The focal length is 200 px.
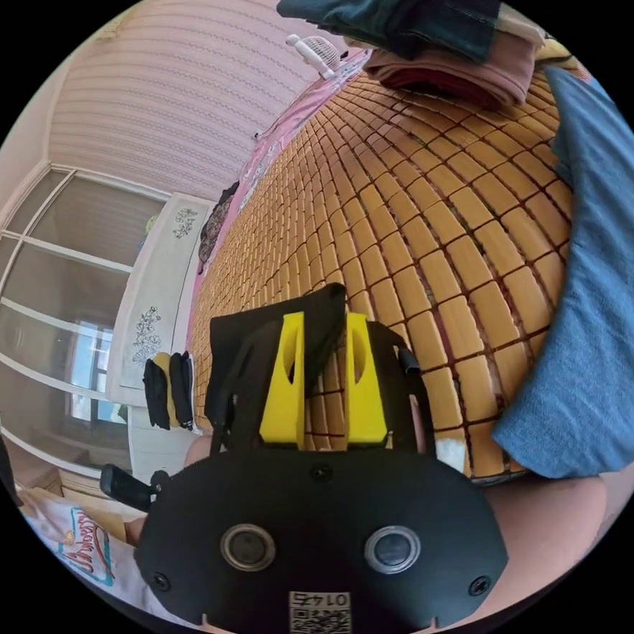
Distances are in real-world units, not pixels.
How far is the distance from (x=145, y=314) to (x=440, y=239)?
60.29 inches

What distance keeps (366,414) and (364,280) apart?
0.132 m

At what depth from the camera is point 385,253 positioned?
16.2cm

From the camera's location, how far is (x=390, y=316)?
0.148 metres

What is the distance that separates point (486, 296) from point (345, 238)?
147 millimetres

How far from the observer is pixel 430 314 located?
12.4 centimetres

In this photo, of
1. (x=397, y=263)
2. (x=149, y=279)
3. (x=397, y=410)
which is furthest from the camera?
(x=149, y=279)

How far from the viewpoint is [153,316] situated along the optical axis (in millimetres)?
1073

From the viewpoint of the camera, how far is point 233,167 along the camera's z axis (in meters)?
1.429

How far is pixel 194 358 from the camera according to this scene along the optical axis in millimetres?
829

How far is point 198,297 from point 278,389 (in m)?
1.283

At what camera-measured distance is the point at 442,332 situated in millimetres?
116

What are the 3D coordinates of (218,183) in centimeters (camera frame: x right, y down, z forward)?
(-95.0, -126.9, 152.8)

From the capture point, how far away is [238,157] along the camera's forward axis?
135.0cm

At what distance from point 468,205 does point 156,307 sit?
1.553 meters

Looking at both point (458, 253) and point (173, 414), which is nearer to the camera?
point (458, 253)

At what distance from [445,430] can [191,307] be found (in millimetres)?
1483

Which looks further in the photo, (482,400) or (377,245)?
(377,245)

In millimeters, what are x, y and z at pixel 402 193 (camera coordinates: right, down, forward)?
(80, -116, 157)

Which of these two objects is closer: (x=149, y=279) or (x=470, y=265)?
(x=470, y=265)

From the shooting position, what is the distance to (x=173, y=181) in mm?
1369

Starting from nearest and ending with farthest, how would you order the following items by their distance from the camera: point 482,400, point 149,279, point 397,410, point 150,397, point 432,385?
point 397,410 → point 482,400 → point 432,385 → point 150,397 → point 149,279

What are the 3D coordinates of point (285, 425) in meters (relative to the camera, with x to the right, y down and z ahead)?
(-0.011, 0.036, 0.061)
